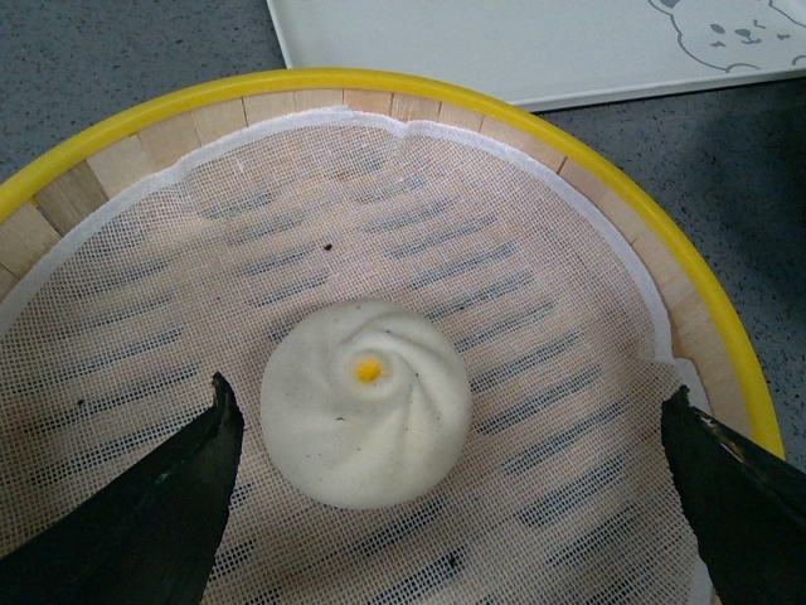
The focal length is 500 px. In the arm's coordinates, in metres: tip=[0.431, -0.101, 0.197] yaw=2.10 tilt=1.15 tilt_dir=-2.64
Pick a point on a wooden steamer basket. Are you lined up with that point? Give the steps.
Wooden steamer basket: at (68, 183)
Where the gripper would land if lowered vertically: (430, 459)
Gap right in the image: about -0.106 m
Gap up in the image: about 0.071 m
Image right, in the arm's axes = (cos(yaw), sin(yaw)) = (cos(2.10), sin(2.10)) = (-0.505, 0.863)
Image up, in the arm's axes = (-sin(yaw), cos(yaw)) = (-0.863, -0.505)
Move = gap right * image right + gap up * image up = -0.106 * (-0.505, 0.863) + 0.071 * (-0.863, -0.505) = (-0.008, -0.127) m
Goal = tip + move = (0.431, -0.101) + (-0.008, -0.127) = (0.423, -0.228) m
Length of the move = sqrt((-0.008)^2 + (-0.127)^2) = 0.127 m
Lined up (within 0.02 m)? 0.127 >= 0.02, so no
